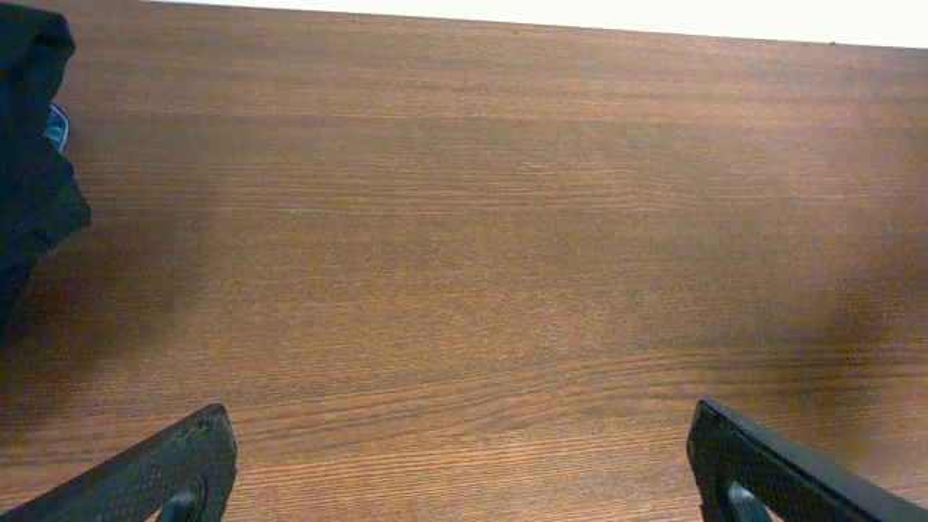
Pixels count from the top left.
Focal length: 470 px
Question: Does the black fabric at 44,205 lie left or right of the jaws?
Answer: left

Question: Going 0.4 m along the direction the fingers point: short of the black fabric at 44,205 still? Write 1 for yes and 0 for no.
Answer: 0

